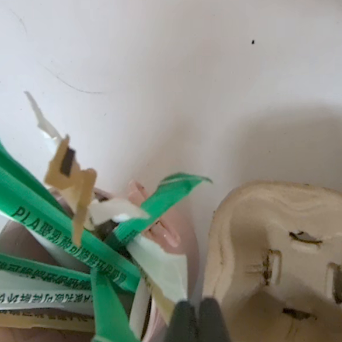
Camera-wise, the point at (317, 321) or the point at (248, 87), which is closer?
the point at (317, 321)
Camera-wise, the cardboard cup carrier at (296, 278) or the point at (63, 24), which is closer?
the cardboard cup carrier at (296, 278)
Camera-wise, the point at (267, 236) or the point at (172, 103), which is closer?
the point at (267, 236)
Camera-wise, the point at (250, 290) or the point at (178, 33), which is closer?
the point at (250, 290)
